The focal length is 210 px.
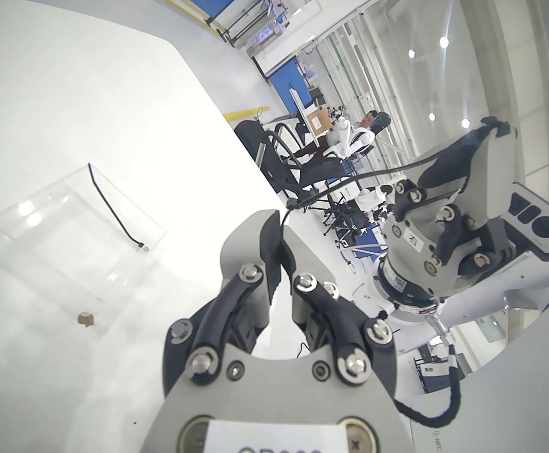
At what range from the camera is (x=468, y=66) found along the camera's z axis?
338.9cm

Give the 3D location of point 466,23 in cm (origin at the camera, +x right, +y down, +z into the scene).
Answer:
(320.6, -349.8, 296.7)

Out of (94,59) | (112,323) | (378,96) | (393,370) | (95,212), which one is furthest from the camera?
(378,96)

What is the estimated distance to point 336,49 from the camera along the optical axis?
4606 millimetres

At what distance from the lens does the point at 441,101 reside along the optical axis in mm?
4258

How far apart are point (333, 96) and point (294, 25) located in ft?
5.771

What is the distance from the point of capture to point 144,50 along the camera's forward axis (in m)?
0.390

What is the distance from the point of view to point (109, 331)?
0.567ft

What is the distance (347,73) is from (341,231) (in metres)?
3.873

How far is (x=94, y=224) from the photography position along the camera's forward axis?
0.650ft

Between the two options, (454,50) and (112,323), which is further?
(454,50)

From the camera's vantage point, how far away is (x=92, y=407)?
0.141 m

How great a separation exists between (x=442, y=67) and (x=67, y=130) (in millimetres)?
5951

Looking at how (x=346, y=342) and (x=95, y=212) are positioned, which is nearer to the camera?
(x=346, y=342)

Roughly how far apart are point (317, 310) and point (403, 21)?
623.6 centimetres

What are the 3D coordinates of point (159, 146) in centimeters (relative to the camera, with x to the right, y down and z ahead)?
(-19.5, -13.1, 32.5)

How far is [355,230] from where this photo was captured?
4.302m
